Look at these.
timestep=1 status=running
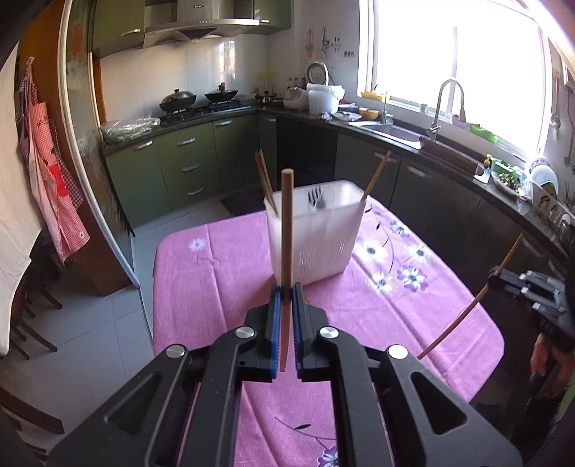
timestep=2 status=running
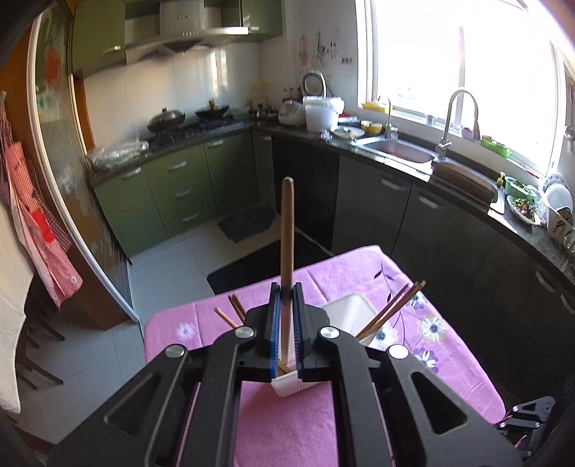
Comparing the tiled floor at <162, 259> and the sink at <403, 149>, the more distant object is the tiled floor.
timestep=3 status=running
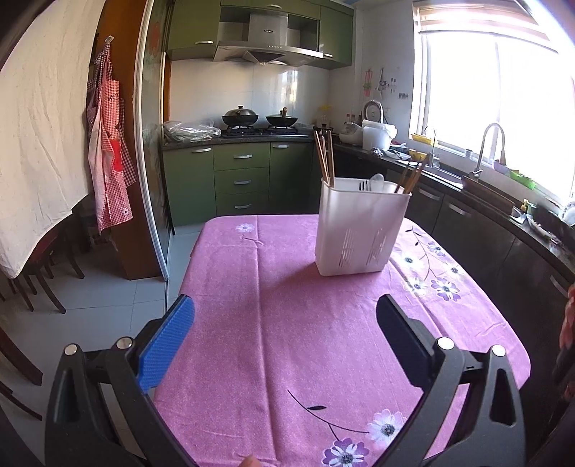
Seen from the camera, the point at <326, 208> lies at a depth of 31.6 cm.
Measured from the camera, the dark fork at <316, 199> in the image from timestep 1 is 34.0 cm away.
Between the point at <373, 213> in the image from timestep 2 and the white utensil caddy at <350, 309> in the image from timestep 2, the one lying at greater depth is the point at <373, 213> in the image from timestep 2.
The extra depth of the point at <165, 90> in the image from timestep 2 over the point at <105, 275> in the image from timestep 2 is 52.4 cm.
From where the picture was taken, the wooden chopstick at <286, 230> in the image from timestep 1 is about 10.7 cm away.
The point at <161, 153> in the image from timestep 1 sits 137.2 cm from the camera.
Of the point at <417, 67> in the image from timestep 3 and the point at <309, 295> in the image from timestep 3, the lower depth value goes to the point at <309, 295> in the image from timestep 3.
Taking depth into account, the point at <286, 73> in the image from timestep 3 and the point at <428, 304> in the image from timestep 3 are 243.6 cm apart.
